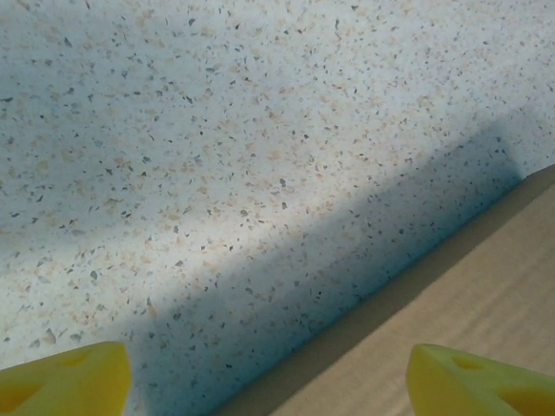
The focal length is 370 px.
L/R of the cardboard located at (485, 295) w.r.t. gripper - right
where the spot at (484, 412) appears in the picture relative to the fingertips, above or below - below
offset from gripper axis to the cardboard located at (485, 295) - right 9.7 cm, down 2.9 cm
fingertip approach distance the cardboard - 6.6 cm
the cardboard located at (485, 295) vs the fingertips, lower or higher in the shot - higher
